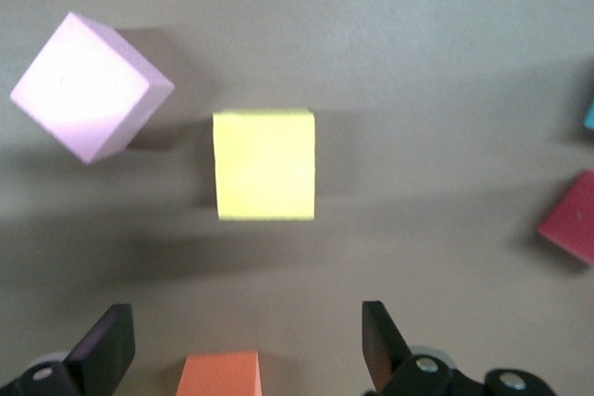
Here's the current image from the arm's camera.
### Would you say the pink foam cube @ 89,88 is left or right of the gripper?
Left

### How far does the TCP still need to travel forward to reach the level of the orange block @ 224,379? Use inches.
4.6 inches

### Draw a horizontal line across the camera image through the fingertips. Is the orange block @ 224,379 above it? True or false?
False

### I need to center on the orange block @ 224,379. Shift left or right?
Left

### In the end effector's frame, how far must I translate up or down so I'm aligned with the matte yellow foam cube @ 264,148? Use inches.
Up 2.4 inches

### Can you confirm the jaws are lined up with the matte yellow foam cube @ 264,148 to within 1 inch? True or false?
False

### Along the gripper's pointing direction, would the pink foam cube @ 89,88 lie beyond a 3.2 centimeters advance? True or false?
True

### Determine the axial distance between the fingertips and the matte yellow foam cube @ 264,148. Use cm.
7.5 centimeters

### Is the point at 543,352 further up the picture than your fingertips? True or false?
False

